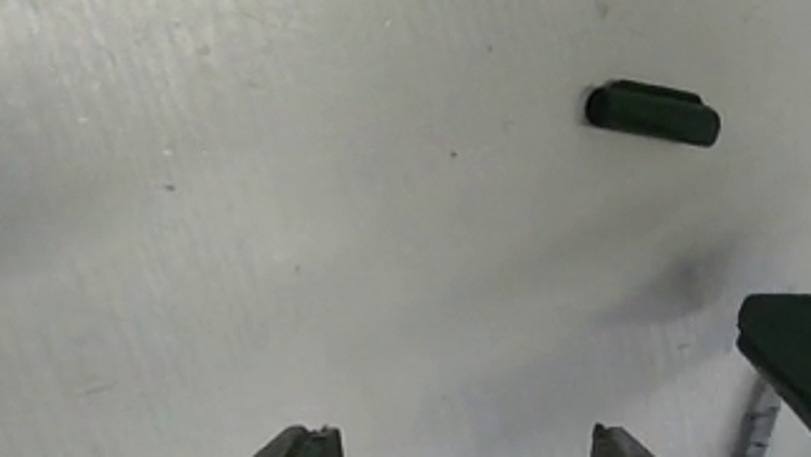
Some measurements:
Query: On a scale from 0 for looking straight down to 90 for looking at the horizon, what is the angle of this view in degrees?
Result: 32
